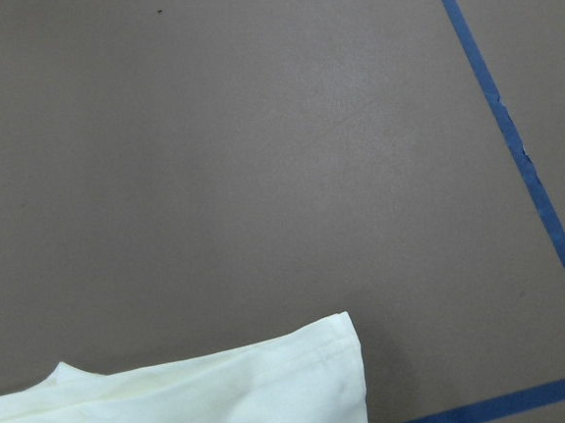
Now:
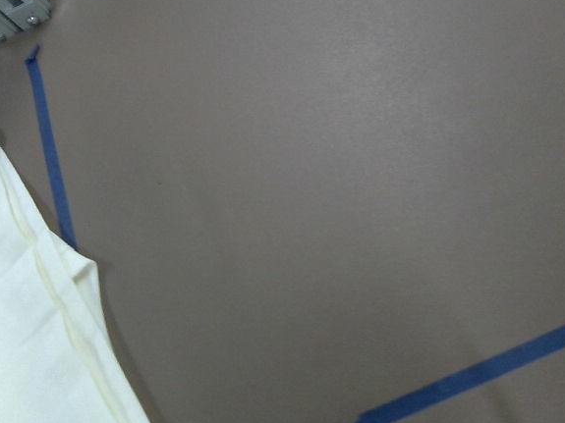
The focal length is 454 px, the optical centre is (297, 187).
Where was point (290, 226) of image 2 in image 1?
[143, 276]
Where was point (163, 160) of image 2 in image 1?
[35, 181]
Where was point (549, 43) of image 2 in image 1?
[435, 138]
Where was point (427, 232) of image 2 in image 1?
[274, 308]
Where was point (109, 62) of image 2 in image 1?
[8, 65]
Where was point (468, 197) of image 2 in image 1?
[321, 279]
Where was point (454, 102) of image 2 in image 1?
[332, 179]
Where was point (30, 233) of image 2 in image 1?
out of view
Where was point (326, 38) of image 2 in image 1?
[228, 88]
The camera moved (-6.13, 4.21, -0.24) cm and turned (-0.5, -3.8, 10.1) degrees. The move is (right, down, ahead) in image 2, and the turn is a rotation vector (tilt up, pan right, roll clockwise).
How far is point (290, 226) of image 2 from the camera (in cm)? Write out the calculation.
In image 1: (143, 276)
Lens distortion: small
With the camera's turn undone = (143, 276) rotated by (0.5, 3.8, -10.1) degrees = (193, 293)
Shift in x = 193 − 290 = -97 px
Pixels from centre = 193 − 297 = -104 px
Depth = (focal length × move right − pixels from centre × move ahead) / shift = (454 × (-6.13) − (-104) × (-0.24)) / (-97) = (-2783.02 − 24.96) / (-97) = -2807.98 / (-97) = 28.9 cm
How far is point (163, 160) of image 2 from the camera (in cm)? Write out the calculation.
In image 1: (35, 181)
Lens distortion: small
With the camera's turn undone = (35, 181) rotated by (0.5, 3.8, -10.1) degrees = (76, 219)
Shift in x = 76 − 163 = -87 px
Pixels from centre = 76 − 297 = -221 px
Depth = (focal length × move right − pixels from centre × move ahead) / shift = (454 × (-6.13) − (-221) × (-0.24)) / (-87) = (-2783.02 − 53.04) / (-87) = -2836.06 / (-87) = 32.6 cm
